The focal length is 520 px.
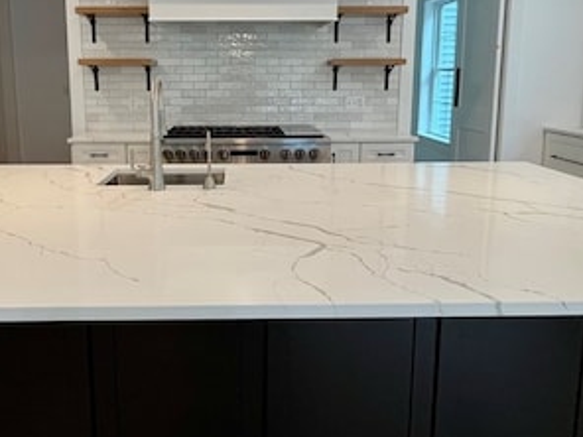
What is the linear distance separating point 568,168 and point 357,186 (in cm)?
275

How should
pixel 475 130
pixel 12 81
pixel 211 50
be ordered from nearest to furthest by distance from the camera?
pixel 211 50
pixel 475 130
pixel 12 81

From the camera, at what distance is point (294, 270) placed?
1195mm

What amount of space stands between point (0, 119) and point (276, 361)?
5.54 metres

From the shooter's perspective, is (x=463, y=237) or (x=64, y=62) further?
(x=64, y=62)

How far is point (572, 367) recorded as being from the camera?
56.3 inches

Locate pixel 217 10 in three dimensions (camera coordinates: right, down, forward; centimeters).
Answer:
(-52, -143, 335)

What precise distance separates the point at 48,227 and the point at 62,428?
0.52 meters

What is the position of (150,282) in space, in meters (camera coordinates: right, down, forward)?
(-0.31, 0.13, 1.10)

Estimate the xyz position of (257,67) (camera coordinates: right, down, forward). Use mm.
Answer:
(-291, -1203, 3936)

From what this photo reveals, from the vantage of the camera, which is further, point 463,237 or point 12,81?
point 12,81

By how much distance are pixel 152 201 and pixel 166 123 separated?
2340mm

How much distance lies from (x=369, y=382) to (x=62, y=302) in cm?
78

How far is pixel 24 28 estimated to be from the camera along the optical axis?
223 inches

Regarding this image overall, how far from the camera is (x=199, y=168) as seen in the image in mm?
2253

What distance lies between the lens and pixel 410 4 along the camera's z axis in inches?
153

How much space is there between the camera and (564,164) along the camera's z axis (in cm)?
419

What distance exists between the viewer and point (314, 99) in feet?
13.3

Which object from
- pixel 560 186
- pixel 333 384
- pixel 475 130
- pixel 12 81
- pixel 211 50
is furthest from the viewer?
pixel 12 81

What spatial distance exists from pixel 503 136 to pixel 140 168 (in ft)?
10.5

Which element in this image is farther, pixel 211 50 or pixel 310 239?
pixel 211 50

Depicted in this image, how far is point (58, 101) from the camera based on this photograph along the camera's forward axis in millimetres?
5960

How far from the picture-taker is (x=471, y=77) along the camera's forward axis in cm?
464
